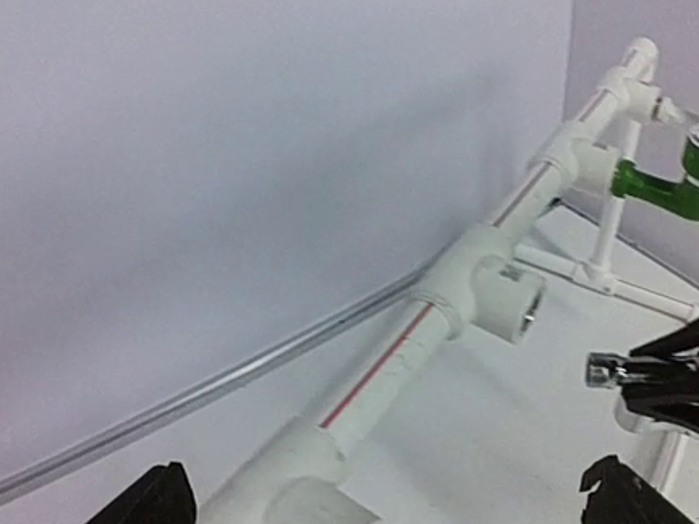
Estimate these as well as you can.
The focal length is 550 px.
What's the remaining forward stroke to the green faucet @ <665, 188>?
about 0.255 m
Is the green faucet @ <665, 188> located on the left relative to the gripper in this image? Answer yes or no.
no
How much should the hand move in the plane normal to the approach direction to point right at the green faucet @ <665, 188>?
right: 0.181 m / down: 0.043 m
